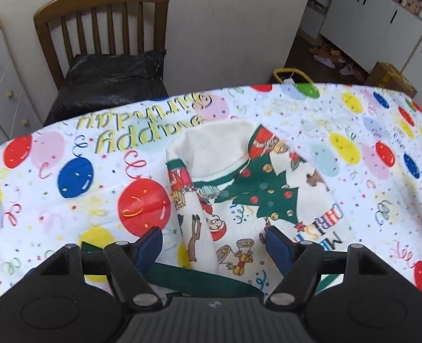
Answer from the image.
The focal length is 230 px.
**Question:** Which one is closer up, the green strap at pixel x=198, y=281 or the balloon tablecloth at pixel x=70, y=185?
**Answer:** The green strap.

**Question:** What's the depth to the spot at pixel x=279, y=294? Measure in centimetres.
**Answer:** Roughly 6.1 centimetres.

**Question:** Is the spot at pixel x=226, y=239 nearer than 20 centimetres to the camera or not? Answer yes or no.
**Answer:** Yes.

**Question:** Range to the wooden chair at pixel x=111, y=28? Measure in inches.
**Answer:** Roughly 25.6 inches.

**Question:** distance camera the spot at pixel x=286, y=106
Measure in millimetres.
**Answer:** Roughly 281 millimetres.

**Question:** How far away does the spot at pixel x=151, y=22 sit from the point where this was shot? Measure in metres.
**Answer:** Roughly 0.657 metres.

